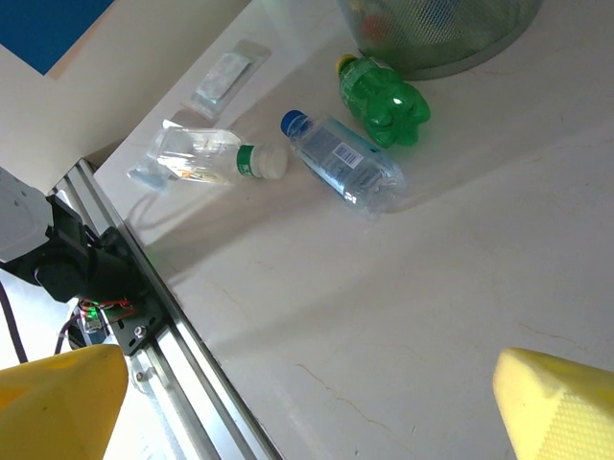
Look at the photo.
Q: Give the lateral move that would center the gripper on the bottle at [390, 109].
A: right by 8 cm
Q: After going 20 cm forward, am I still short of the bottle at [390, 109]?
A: yes
